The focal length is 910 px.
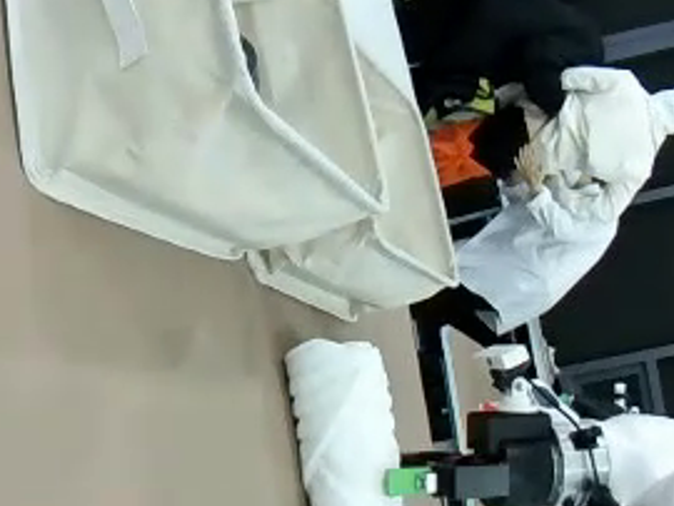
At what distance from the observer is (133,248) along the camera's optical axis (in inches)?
22.59

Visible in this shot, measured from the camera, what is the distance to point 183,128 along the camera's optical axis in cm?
46.7

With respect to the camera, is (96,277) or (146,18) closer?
(146,18)

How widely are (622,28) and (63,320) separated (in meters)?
4.765

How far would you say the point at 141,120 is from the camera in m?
0.471

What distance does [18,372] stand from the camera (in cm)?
42.7

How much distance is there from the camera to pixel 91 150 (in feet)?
1.580

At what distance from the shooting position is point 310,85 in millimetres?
737

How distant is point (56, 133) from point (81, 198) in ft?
0.157

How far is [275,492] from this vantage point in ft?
2.281

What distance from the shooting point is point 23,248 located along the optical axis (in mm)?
459

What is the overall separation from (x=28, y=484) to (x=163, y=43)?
0.782 feet

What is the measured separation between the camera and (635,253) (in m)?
4.536

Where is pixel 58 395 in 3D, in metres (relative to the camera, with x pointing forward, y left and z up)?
(0.456, 0.146, -0.074)

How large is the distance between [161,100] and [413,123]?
1.935ft

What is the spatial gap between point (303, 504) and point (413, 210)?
37.8cm

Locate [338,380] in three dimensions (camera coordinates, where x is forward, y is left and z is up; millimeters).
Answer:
(745, -2, -104)

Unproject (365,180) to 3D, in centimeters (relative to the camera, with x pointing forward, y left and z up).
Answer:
(70.7, -2.3, 5.7)

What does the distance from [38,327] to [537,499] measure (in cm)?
49.5
